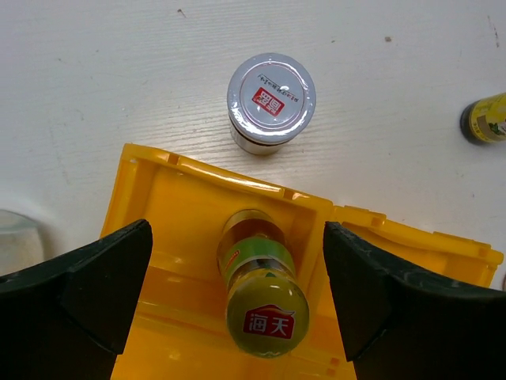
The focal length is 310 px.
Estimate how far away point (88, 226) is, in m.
0.303
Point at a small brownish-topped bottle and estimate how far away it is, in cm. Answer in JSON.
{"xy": [267, 309], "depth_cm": 12.0}
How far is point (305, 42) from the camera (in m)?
0.305
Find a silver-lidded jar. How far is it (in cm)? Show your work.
Pixel: (271, 95)
Edge pixels: (229, 109), (315, 96)
Size in pixels = sqrt((315 - 229)^2 + (109 - 96)^2) = 87 px
True size ≈ 6.0 cm
Depth = focal length * true size / size in pixels = 310 * 6.0 / 87 = 21.4 cm
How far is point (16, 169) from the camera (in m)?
0.299
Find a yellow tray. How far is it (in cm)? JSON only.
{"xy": [186, 197], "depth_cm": 30.4}
